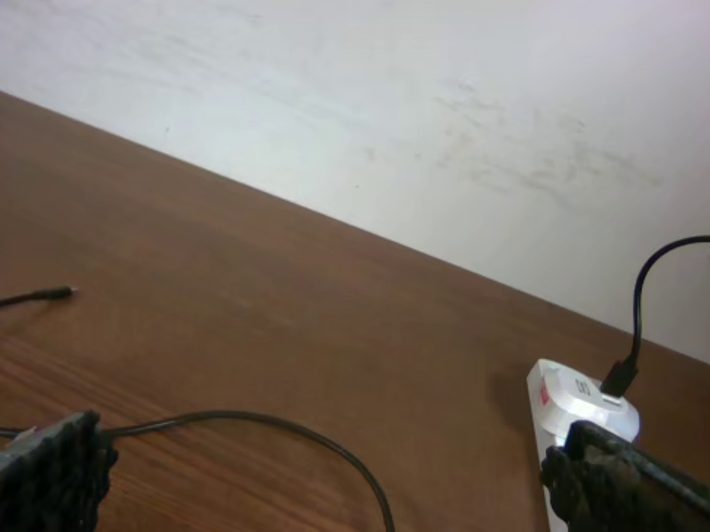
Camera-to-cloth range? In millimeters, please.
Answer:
The camera can't see the cloth from here.
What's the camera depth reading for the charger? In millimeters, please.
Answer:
307 millimetres, roughly.
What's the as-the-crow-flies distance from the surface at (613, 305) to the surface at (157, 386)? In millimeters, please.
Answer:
I'd say 549 millimetres.
